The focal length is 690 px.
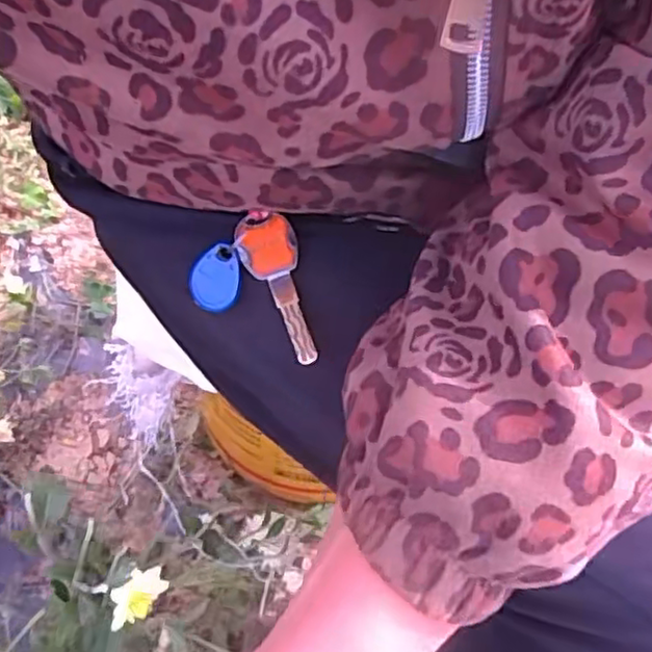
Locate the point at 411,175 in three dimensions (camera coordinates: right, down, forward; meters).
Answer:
(0.035, -0.065, 0.296)

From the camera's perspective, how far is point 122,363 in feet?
1.762

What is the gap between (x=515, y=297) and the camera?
21.6 centimetres

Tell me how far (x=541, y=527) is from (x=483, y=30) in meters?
0.143

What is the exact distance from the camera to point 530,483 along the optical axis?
0.207m

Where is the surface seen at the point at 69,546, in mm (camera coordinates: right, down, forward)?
(-264, 224, 699)

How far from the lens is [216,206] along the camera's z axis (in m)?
0.313

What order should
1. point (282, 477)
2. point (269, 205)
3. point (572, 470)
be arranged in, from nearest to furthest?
point (572, 470) < point (269, 205) < point (282, 477)

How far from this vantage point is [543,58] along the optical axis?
0.208 meters

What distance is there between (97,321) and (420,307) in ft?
2.247

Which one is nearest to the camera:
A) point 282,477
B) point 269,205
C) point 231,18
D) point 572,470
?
point 231,18

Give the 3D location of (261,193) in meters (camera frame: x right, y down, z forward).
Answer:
(-0.029, -0.058, 0.298)

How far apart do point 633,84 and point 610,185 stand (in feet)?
0.095

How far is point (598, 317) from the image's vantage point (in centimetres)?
21.6

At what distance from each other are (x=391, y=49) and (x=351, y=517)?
6.03 inches

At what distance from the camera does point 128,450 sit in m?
0.756

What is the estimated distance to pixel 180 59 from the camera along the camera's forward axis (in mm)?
189

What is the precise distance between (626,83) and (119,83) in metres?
0.147

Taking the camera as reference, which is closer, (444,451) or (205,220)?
(444,451)

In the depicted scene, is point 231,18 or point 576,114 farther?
point 576,114

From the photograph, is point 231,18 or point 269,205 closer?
point 231,18

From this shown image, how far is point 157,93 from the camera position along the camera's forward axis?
20.7 cm

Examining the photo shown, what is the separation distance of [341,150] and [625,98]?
0.088m
